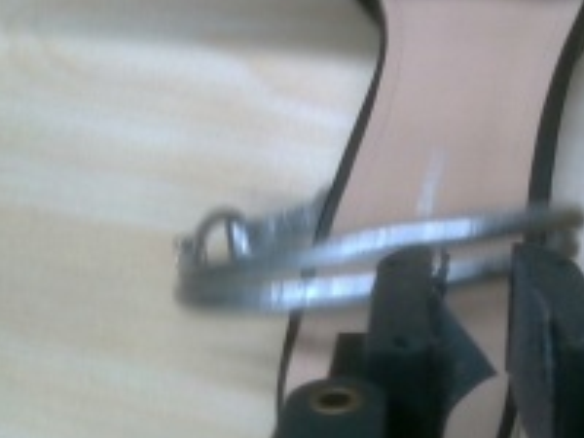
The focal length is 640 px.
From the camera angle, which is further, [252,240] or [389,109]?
[252,240]

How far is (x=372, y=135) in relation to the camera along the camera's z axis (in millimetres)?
164

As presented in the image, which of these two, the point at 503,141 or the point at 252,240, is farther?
the point at 252,240

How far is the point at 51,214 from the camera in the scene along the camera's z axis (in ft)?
0.777

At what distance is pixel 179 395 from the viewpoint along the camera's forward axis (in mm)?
204

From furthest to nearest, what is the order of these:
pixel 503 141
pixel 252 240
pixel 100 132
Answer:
1. pixel 100 132
2. pixel 252 240
3. pixel 503 141

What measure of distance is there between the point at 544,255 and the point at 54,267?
0.178 metres

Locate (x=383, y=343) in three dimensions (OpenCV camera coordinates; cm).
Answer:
(1.2, 1.5, 7.8)

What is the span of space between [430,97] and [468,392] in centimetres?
8.4

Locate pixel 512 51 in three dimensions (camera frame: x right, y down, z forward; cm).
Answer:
(5.7, -4.3, 15.8)

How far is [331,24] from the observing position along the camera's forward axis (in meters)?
0.216

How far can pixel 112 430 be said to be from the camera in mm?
209

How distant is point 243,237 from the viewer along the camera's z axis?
206 millimetres

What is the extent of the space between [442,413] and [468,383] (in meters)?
0.026

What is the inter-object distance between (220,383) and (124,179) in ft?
0.257

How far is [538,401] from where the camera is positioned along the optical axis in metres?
0.079

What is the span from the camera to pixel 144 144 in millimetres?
231

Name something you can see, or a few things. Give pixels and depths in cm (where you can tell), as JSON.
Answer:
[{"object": "silver ankle strap", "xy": [360, 249]}, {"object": "pink insole", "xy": [474, 124], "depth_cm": 15.4}]
